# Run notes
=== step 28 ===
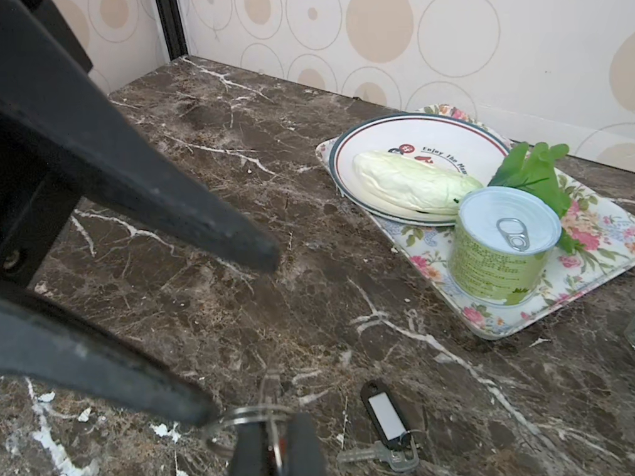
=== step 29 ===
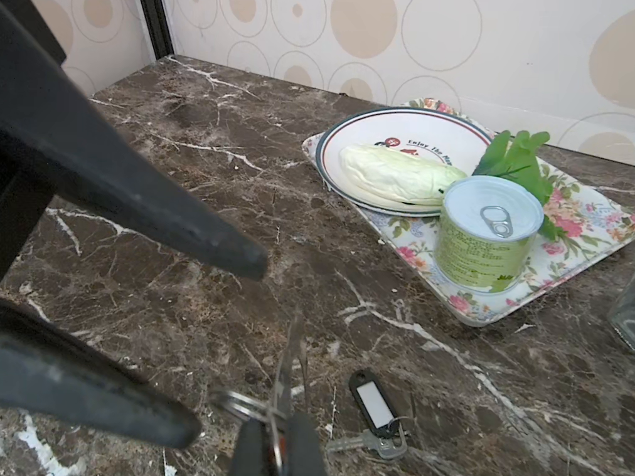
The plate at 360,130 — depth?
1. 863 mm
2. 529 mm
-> 2. 529 mm
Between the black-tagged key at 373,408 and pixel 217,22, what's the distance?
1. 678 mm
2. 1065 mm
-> 1. 678 mm
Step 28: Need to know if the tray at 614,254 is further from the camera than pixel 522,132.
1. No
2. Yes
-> 1. No
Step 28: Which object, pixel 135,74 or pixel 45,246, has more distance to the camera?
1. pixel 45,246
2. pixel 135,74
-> 2. pixel 135,74
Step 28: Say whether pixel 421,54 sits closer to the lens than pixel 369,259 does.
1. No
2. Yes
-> 1. No
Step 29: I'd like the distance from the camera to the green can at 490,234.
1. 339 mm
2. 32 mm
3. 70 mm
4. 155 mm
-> 1. 339 mm
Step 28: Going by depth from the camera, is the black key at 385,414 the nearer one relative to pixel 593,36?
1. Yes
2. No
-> 1. Yes
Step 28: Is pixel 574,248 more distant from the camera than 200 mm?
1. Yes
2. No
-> 1. Yes
